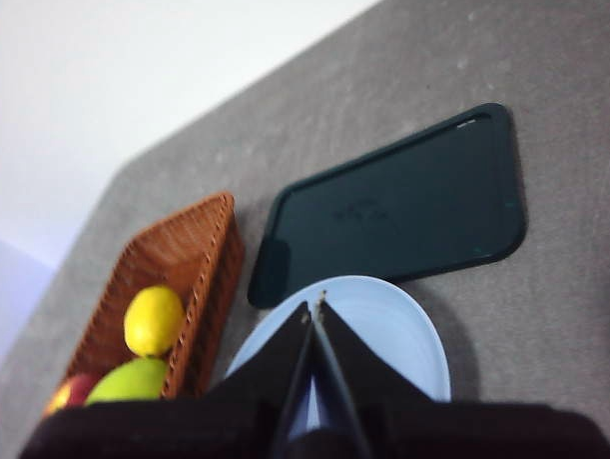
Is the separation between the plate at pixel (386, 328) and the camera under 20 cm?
no
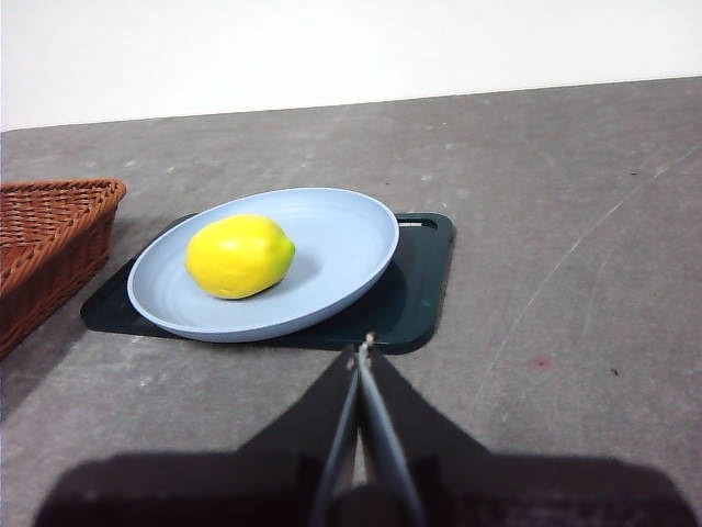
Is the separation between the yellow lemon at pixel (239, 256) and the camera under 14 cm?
no
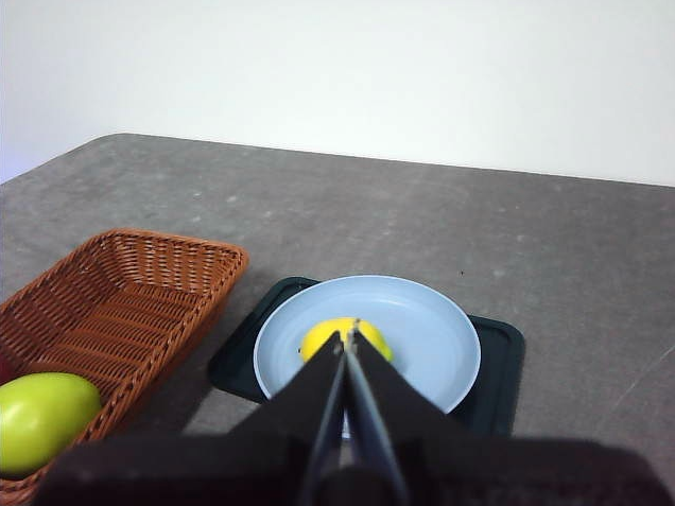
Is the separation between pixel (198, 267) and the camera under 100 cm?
yes
